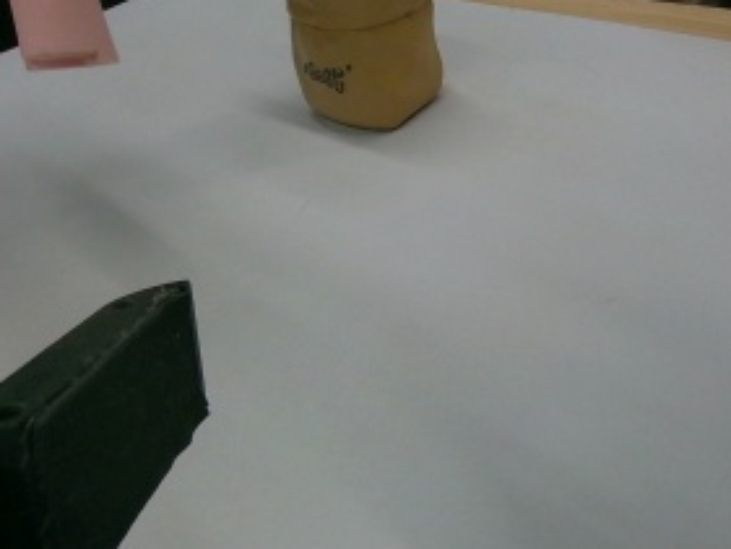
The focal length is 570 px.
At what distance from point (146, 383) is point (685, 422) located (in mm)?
149

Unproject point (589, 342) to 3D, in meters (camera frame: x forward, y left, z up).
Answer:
(0.185, -0.076, -0.023)

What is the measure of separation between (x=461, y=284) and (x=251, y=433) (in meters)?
0.09

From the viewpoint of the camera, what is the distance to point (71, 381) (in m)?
0.07

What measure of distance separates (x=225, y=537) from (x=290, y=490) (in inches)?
0.84

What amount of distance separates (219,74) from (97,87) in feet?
0.33

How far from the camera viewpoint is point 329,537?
6.31 inches

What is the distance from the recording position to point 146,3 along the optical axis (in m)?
0.58

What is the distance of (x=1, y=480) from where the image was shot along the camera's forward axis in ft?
0.20

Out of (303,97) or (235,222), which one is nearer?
(235,222)

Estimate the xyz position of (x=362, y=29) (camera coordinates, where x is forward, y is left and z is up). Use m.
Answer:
(0.273, 0.001, 0.119)

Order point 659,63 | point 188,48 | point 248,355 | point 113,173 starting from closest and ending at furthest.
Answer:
1. point 248,355
2. point 659,63
3. point 113,173
4. point 188,48

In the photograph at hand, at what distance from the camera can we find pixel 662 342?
178 millimetres

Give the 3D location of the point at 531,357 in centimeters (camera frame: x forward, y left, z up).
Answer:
(18.6, -5.6, -2.8)

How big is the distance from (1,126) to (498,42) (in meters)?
0.35

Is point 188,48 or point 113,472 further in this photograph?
point 188,48

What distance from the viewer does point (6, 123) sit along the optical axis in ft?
1.39

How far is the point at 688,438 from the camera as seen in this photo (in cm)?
15.4

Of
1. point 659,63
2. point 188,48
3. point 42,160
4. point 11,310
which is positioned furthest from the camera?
point 188,48

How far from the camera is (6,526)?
0.201 ft

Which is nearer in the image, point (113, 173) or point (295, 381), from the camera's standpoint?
point (295, 381)

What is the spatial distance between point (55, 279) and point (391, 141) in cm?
17.5

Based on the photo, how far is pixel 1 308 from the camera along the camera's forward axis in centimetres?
26.9
